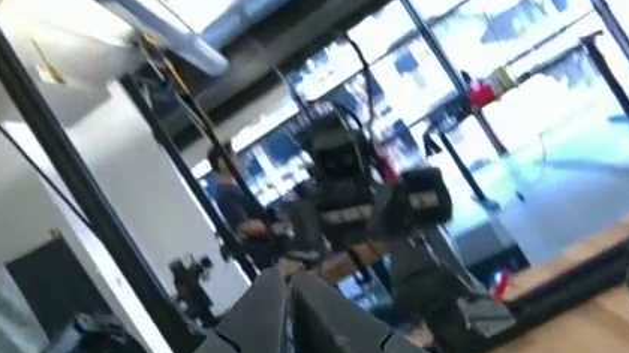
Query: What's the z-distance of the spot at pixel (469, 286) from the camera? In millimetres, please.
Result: approximately 757 mm
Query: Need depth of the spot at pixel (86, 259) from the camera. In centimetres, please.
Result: approximately 356.8 cm
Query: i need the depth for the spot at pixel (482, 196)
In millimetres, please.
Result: approximately 4653 mm
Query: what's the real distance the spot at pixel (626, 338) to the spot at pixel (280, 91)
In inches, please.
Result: approximately 171.0 in
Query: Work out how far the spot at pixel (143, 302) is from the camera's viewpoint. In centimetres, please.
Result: approximately 69.1 cm
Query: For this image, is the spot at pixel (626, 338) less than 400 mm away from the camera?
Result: no
